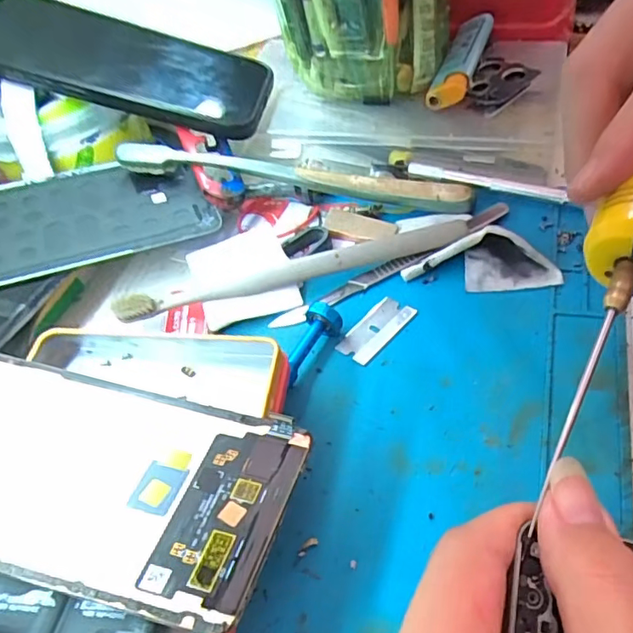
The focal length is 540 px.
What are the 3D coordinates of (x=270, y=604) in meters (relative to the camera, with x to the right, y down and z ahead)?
(-0.016, 0.100, 0.180)

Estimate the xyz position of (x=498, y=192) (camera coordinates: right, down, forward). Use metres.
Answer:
(0.101, -0.067, 0.293)

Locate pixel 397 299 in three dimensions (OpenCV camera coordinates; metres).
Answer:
(0.041, -0.007, 0.263)

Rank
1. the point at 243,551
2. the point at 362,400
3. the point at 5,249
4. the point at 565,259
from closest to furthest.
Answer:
the point at 243,551 → the point at 362,400 → the point at 565,259 → the point at 5,249

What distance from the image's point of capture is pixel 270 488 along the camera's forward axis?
0.177 meters

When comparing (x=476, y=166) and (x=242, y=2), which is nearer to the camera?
(x=476, y=166)

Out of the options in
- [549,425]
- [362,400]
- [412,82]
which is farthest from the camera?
[412,82]

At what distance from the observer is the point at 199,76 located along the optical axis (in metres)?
0.342

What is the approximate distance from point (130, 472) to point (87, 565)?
0.102 feet

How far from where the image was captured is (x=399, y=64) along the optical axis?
311 millimetres

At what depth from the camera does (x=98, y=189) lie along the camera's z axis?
0.312 m

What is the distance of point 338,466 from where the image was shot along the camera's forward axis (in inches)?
8.24

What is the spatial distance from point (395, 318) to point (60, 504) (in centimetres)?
15.0

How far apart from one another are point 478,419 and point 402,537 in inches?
2.28

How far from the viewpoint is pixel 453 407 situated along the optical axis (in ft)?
0.706

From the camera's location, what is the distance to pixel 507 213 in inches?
11.17

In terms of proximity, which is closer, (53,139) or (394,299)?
(394,299)

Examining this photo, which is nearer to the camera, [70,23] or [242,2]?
[70,23]

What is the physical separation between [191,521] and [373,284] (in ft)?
0.475

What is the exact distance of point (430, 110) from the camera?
0.315 m

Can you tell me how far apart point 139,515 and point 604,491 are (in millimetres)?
161

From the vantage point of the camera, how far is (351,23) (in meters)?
0.303

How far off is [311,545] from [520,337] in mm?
128
